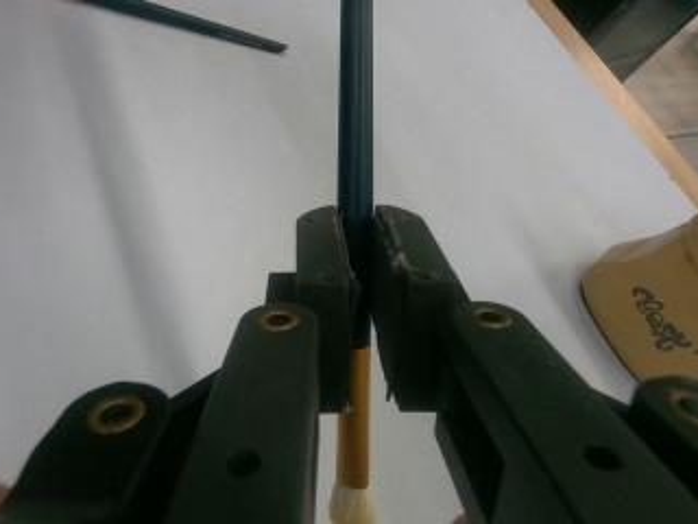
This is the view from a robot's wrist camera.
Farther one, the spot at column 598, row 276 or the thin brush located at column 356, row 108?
spot at column 598, row 276

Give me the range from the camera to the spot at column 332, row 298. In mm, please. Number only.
82

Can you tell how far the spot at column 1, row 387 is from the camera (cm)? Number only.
13.9

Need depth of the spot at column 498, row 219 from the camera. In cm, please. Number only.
27.6

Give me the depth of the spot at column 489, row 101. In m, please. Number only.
0.336

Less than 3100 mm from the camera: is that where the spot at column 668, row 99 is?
yes

